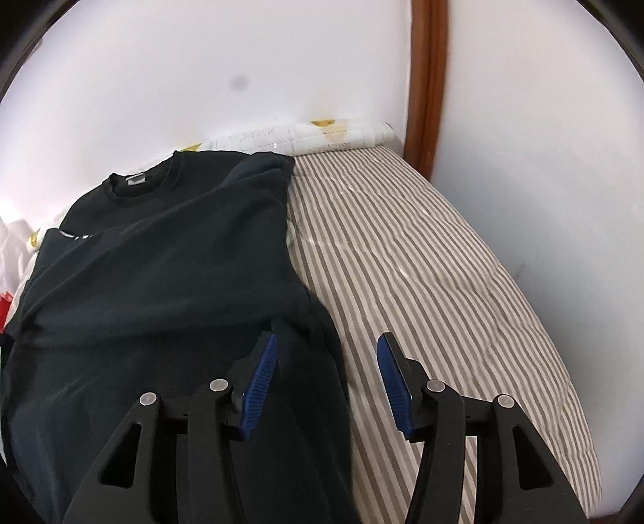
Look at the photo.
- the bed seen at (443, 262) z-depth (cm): 20.5
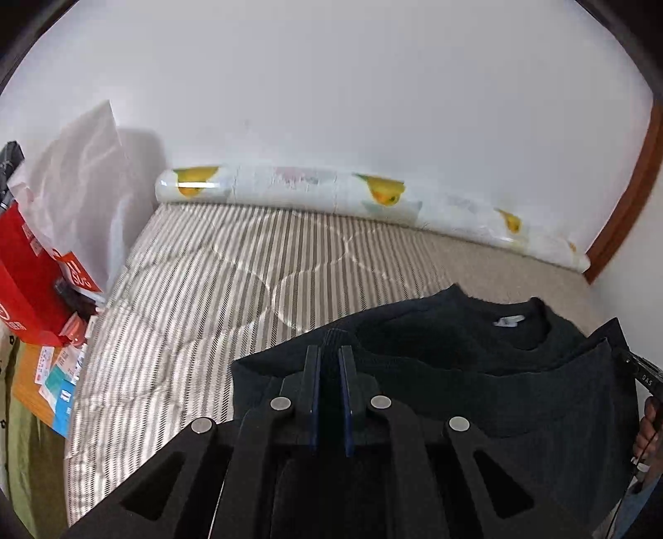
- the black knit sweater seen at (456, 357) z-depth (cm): 19.0
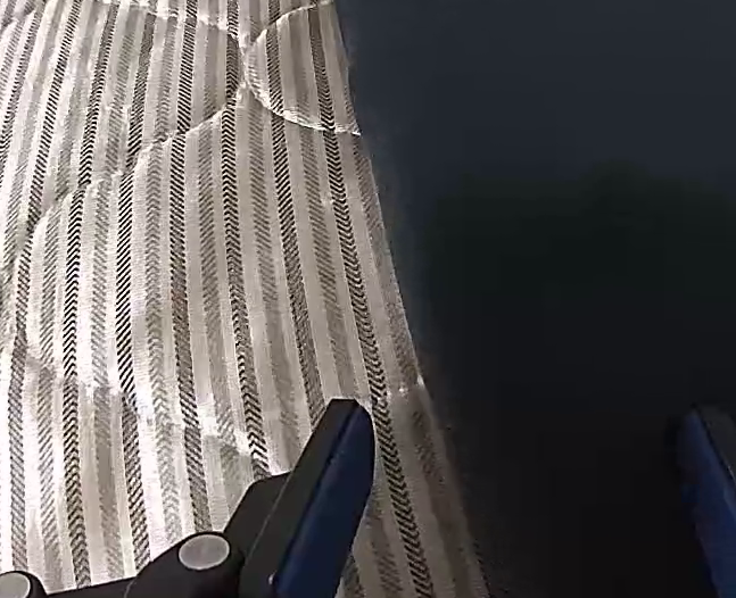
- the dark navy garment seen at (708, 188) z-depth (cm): 15.9
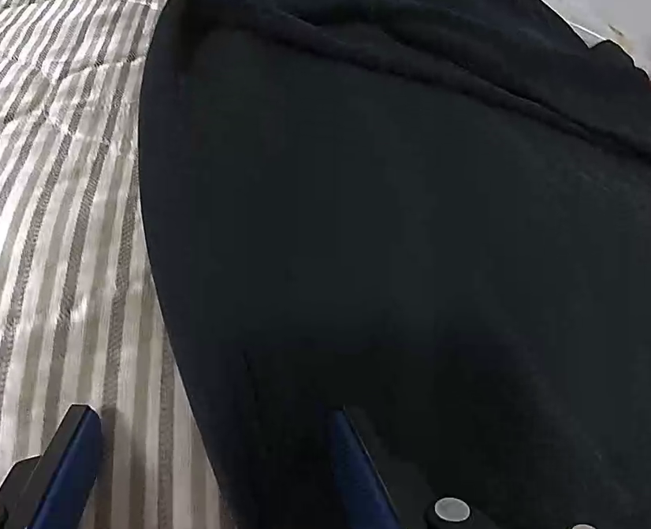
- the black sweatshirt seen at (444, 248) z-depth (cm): 18.1
